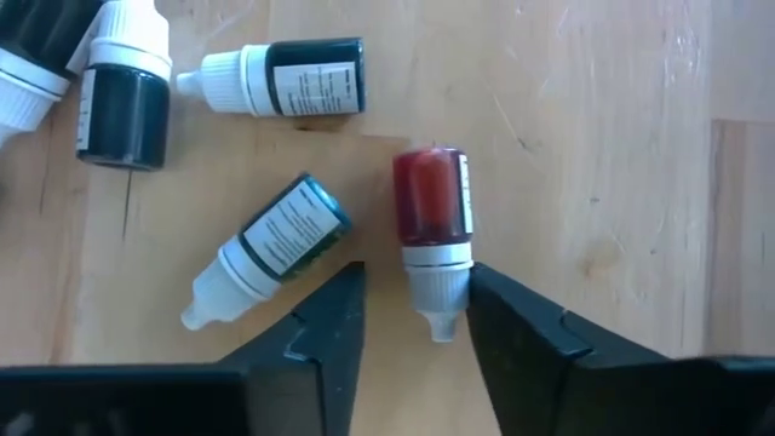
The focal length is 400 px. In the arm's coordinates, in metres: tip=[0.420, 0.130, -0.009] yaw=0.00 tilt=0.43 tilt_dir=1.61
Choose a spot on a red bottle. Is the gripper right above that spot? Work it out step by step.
Red bottle: at (431, 199)
Where the gripper would land: (424, 284)
Offset right in the picture ~ 0.000 m
Offset up in the picture ~ 0.021 m
Picture right, in the arm's axes = (cos(yaw), sin(yaw)) = (cos(0.00), sin(0.00)) = (1.000, 0.000)
Picture up, in the arm's axes = (-sin(yaw), cos(yaw)) = (0.000, 1.000)
Move = offset right * picture right + offset up * picture up = 0.000 * (1.000, 0.000) + 0.021 * (0.000, 1.000) = (0.000, 0.021) m
Goal = tip + move = (0.420, 0.130) + (0.000, 0.021) = (0.420, 0.151) m
Length of the move = sqrt(0.000**2 + 0.021**2) = 0.021 m
Lined up (within 0.02 m)? 0.021 >= 0.02, so no
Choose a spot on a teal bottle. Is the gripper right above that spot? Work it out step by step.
Teal bottle: at (273, 247)
Where the gripper would land: (424, 284)
Offset right in the picture ~ -0.037 m
Offset up in the picture ~ 0.010 m
Picture right, in the arm's axes = (cos(yaw), sin(yaw)) = (cos(0.00), sin(0.00)) = (1.000, 0.000)
Picture up, in the arm's axes = (-sin(yaw), cos(yaw)) = (0.000, 1.000)
Move = offset right * picture right + offset up * picture up = -0.037 * (1.000, 0.000) + 0.010 * (0.000, 1.000) = (-0.037, 0.010) m
Goal = tip + move = (0.420, 0.130) + (-0.037, 0.010) = (0.383, 0.140) m
Length of the move = sqrt((-0.037)**2 + 0.010**2) = 0.038 m
Lined up (within 0.02 m)? 0.038 >= 0.02, so no
